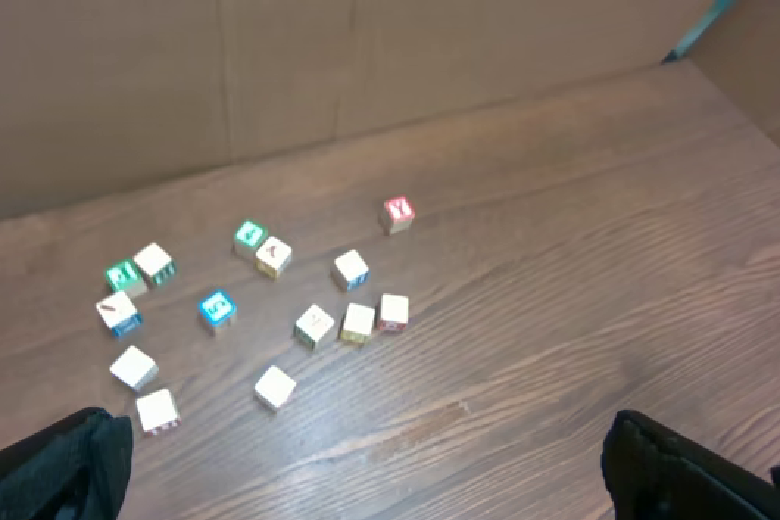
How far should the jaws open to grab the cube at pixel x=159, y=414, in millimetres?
32 mm
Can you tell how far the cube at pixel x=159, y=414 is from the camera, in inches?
17.5 in
